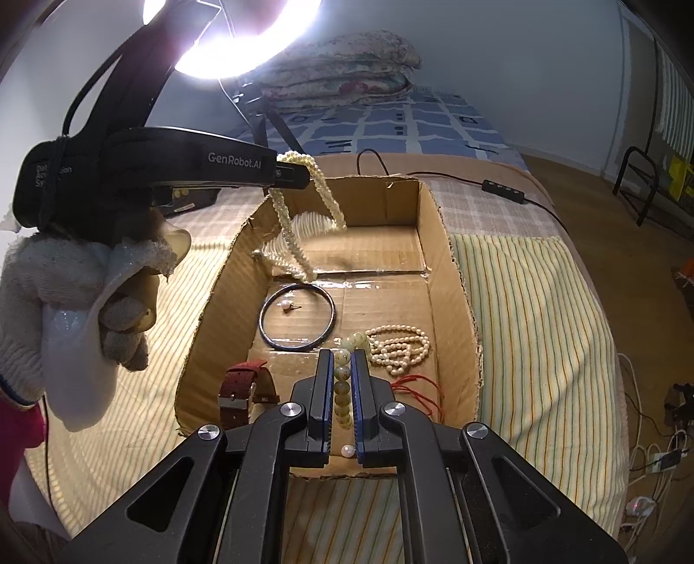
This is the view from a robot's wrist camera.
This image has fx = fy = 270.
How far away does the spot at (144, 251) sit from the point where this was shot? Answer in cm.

Maybe 8.7 cm.

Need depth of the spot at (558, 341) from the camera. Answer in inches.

The depth is 6.9 in.

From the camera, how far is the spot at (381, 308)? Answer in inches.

The spot at (381, 308) sits about 9.0 in away.

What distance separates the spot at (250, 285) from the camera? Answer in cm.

I'd estimate 23.3 cm.

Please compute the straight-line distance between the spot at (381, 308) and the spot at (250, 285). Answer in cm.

The distance is about 11.9 cm.

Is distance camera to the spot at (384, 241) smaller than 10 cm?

No

